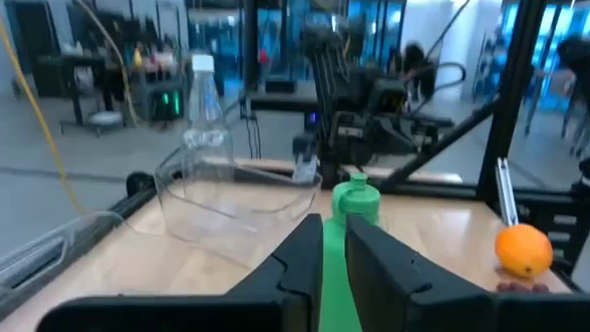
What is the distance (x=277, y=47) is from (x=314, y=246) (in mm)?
1225

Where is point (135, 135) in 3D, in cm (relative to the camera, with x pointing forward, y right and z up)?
(392.1, -190.4, 36.0)

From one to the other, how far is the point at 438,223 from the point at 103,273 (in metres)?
0.579

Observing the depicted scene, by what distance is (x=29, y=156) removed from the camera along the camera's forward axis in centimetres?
313.0

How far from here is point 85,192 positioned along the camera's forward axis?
252.9cm

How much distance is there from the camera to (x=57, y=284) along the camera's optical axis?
1.418ft

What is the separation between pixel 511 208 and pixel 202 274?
0.591 m

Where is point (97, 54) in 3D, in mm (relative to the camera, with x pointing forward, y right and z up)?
(4026, -2426, 1371)

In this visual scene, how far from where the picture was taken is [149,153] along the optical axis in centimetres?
335.3

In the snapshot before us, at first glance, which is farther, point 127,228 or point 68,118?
point 68,118

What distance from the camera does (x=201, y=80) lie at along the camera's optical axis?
48.9 centimetres

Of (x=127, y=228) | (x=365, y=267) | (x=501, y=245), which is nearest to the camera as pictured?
(x=365, y=267)

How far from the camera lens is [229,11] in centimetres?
451.8

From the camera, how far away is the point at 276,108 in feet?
3.877

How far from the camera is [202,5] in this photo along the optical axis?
4485 millimetres

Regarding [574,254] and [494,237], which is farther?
[574,254]

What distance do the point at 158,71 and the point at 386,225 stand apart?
4356 mm

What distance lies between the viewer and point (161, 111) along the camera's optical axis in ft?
14.238

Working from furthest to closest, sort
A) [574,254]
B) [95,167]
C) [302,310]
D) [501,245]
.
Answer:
[95,167]
[574,254]
[501,245]
[302,310]

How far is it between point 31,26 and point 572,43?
518.0cm

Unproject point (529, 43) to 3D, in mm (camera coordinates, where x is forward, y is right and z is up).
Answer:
(600, 443, 231)

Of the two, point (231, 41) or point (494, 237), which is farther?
point (231, 41)

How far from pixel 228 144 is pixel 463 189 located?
55.7cm
